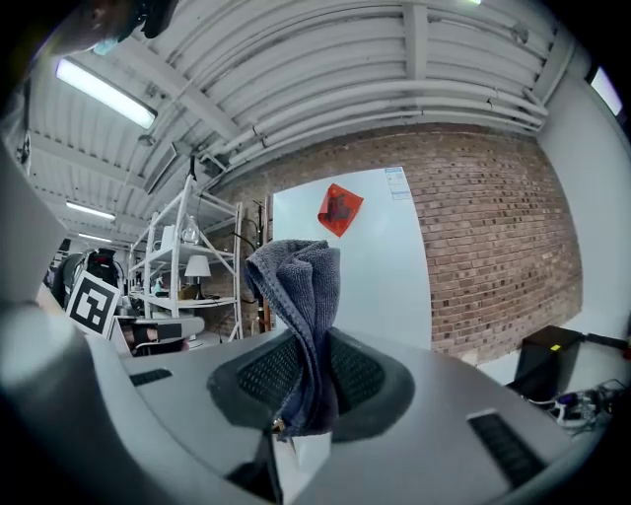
In this image, the depth of the spot at (232, 324) is roughly 1.35 m.
From where the picture was taken, the spot at (273, 175) is about 1.44 m away.
The distance from the camera to the spot at (278, 190) is 1.37 m.
The distance between the lens and the spot at (328, 305) is 0.10 m.
From the viewpoint of this photo, the spot at (261, 135) is 1.19 m away.
In camera coordinates, the spot at (295, 160) has a depth of 1.37 m.
The distance from the camera to the spot at (200, 334) is 1.25 m.
The estimated distance from the spot at (295, 160) to the spot at (232, 324) is 1.81 m.
